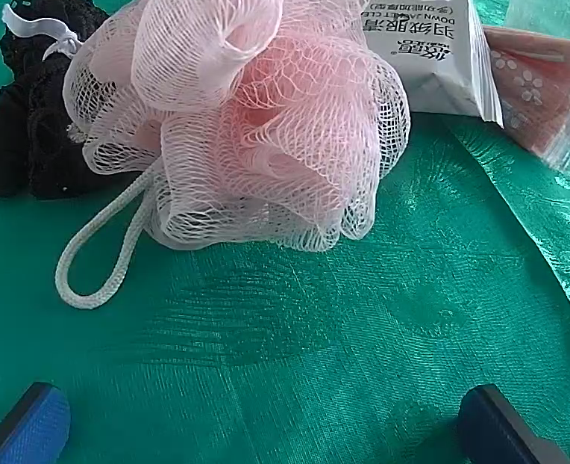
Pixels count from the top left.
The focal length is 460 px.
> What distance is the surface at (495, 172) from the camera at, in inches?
about 6.4 inches
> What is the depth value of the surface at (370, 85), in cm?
about 10.6 centimetres
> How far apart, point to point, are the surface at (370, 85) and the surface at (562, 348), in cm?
about 9.5 centimetres
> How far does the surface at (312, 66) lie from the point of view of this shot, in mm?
about 101 millimetres
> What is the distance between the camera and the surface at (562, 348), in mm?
about 118 millimetres
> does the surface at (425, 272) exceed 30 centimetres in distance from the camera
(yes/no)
no
